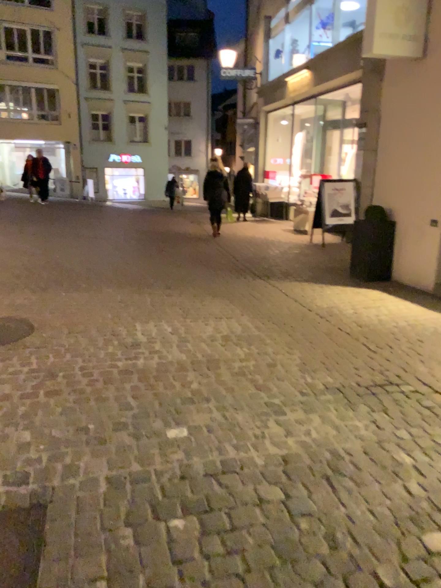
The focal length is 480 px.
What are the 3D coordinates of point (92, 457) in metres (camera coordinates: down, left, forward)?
(0.75, 0.56, 2.13)

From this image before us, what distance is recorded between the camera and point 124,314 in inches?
163

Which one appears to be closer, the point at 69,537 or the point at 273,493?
the point at 69,537

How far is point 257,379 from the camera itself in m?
3.03

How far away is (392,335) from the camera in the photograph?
3.97 m

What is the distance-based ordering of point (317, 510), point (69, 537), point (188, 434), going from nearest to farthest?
1. point (69, 537)
2. point (317, 510)
3. point (188, 434)

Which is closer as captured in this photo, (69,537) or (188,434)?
(69,537)

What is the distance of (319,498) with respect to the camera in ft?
6.27

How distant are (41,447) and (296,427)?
1225 millimetres

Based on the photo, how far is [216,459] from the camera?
214cm

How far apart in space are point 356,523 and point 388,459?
20.4 inches

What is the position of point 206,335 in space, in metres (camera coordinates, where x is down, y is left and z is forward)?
(0.37, 0.10, 3.78)

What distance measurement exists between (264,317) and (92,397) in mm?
1964

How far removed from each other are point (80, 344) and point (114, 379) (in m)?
0.65

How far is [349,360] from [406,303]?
1.79 m

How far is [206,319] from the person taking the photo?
13.6ft

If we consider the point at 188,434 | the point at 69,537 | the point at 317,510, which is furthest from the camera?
the point at 188,434

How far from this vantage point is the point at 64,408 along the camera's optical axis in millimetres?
2557

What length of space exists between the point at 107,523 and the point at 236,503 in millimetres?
483

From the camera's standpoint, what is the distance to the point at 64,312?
13.5 feet

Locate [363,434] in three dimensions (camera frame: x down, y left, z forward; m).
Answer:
(0.73, -0.72, 2.42)

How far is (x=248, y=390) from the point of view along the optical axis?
2.86m
